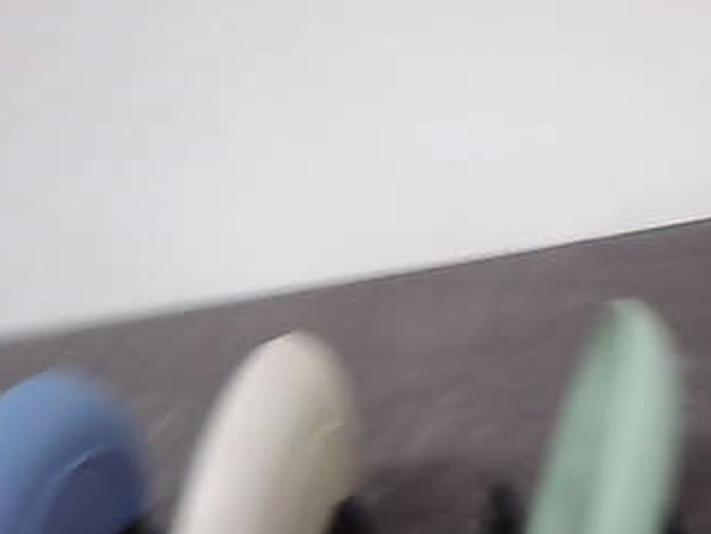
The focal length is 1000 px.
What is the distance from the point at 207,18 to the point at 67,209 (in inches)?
10.06

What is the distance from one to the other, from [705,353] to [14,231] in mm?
673

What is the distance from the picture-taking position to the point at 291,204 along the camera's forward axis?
35.23 inches

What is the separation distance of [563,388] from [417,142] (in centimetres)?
26.4

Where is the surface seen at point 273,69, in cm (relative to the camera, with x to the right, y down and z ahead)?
(-6.5, -15.8, 83.0)

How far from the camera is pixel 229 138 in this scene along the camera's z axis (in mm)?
877

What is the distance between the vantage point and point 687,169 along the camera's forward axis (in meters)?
0.76

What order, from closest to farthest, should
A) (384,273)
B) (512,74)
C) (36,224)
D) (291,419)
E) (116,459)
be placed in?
(291,419)
(116,459)
(512,74)
(384,273)
(36,224)

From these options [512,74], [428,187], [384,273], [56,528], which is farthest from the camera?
[384,273]

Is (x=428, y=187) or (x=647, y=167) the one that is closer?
(x=647, y=167)

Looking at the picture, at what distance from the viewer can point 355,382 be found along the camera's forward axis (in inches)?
30.04

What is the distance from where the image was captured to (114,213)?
37.70 inches

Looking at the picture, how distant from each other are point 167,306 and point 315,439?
1.878 ft

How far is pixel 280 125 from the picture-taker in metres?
0.85

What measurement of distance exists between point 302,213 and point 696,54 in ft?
1.18

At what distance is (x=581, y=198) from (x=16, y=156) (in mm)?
512

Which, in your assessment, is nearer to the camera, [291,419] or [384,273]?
[291,419]

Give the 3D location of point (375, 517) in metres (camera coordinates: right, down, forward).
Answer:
(0.012, 0.156, 0.618)

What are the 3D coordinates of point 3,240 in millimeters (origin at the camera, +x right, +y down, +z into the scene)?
(-339, -24, 1017)

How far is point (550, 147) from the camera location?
0.79m

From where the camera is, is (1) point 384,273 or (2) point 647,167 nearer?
(2) point 647,167

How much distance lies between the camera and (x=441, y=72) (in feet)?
2.58

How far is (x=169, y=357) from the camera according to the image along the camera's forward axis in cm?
91.3
